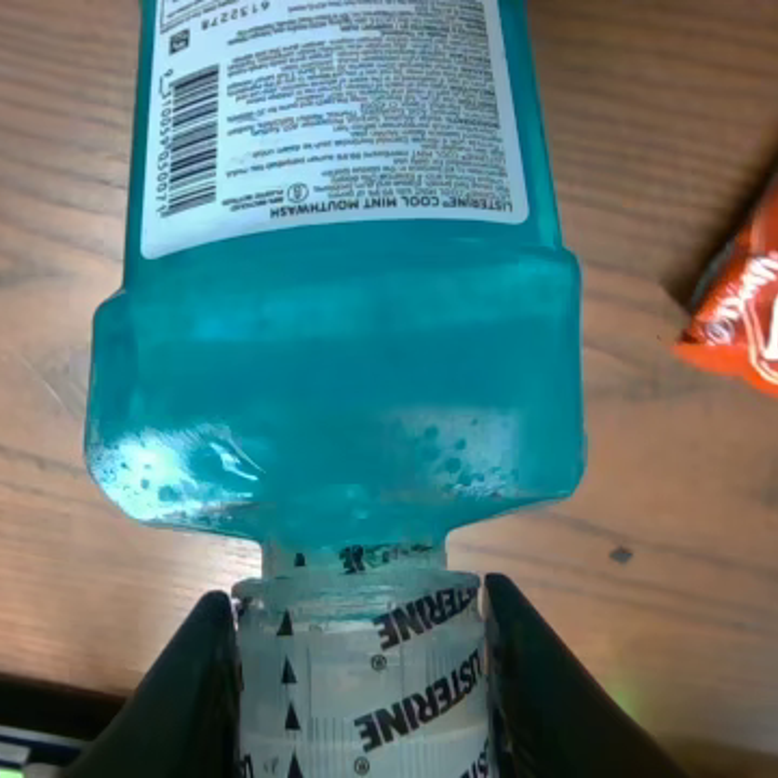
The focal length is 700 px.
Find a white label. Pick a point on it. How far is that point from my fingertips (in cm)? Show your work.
Where the fingertips would meet: pixel (337, 643), depth: about 9.5 cm
White label: pixel (333, 100), depth: about 10.5 cm
Ahead = object depth - fingertip depth = 10.5 - 9.5 = 1.0 cm
Right of the fingertips: about -0.1 cm
Down from the fingertips: about -7.8 cm
Straight-line distance = sqrt(ahead^2 + right^2 + down^2) = sqrt(1.0^2 + (-0.1)^2 + (-7.8)^2) = 7.9 cm
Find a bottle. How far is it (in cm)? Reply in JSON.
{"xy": [333, 411], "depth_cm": 8.9}
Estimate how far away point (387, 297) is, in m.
0.093
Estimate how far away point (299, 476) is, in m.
0.088
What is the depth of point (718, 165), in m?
0.172
